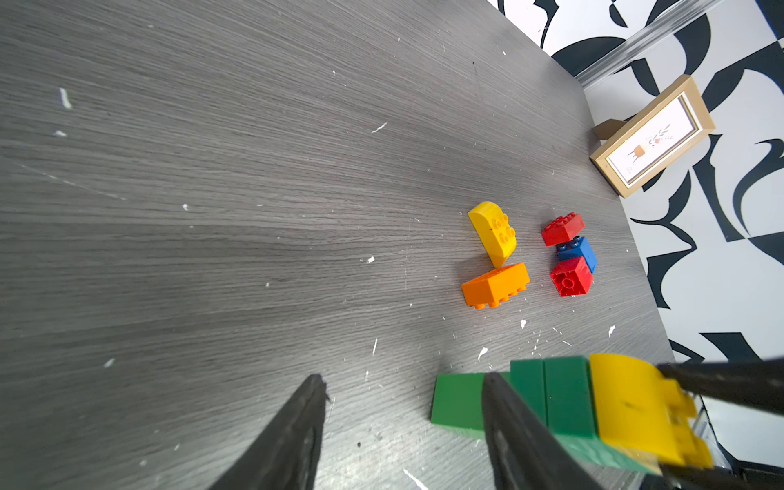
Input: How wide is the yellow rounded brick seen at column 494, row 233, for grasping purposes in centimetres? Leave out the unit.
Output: 3.4
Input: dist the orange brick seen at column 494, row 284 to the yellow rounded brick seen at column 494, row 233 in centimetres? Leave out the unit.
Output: 6.1
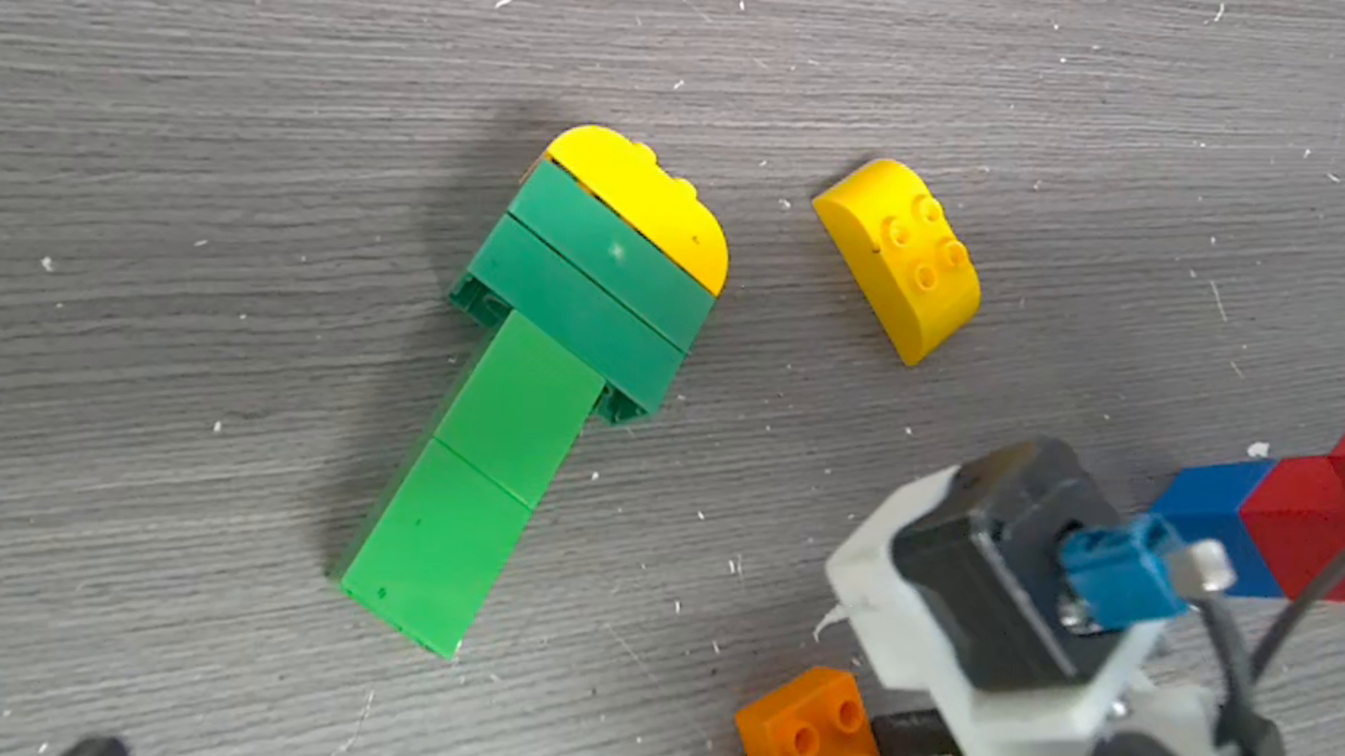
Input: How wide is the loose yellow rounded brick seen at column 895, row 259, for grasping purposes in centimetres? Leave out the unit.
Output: 3.8
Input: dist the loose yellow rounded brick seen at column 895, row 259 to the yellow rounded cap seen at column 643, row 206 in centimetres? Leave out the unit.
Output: 9.6
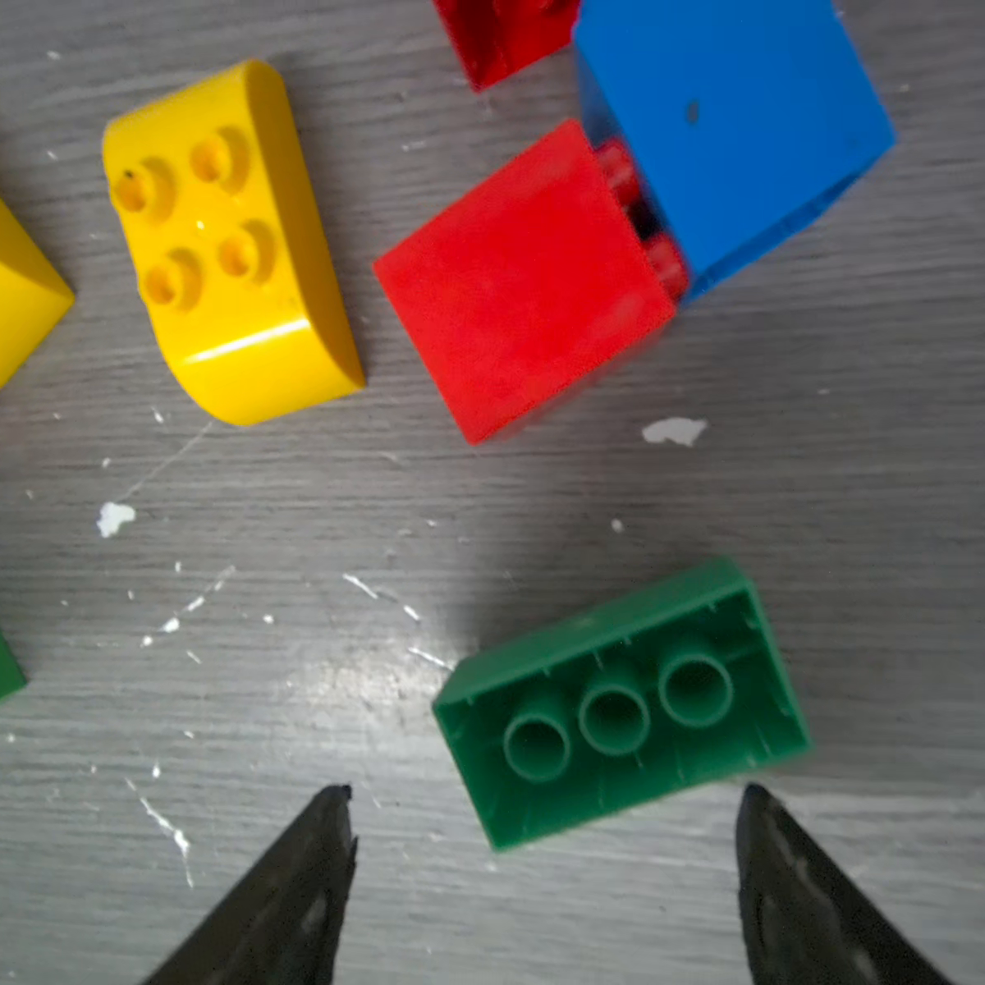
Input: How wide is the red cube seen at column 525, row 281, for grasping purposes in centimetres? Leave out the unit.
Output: 3.7
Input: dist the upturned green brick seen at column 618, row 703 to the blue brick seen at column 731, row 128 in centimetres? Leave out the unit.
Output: 9.3
